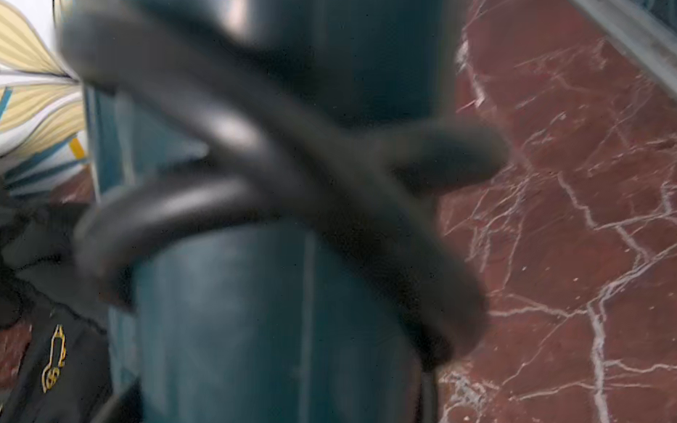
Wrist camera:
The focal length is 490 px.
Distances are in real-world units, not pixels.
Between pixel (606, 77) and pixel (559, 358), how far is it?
Around 23.8 centimetres

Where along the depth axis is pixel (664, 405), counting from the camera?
Around 33.3 centimetres

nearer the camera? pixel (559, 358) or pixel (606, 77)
Pixel (559, 358)

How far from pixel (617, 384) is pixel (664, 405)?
Around 2.5 centimetres

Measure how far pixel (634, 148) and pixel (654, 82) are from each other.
Around 6.2 centimetres

